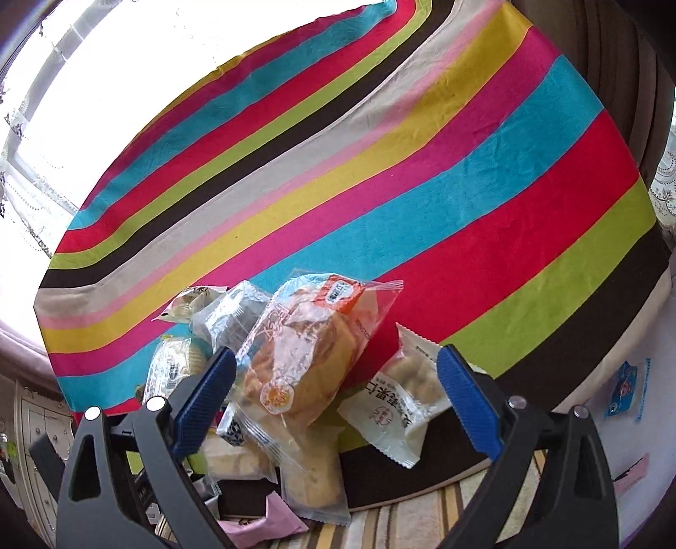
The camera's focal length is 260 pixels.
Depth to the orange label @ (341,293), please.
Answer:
About 15.8 cm
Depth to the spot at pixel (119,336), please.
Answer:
About 30.5 cm
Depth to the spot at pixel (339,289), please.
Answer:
About 16.0 cm
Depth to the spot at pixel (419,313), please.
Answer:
About 17.7 cm
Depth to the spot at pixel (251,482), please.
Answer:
About 15.4 cm
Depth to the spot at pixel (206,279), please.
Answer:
About 28.0 cm
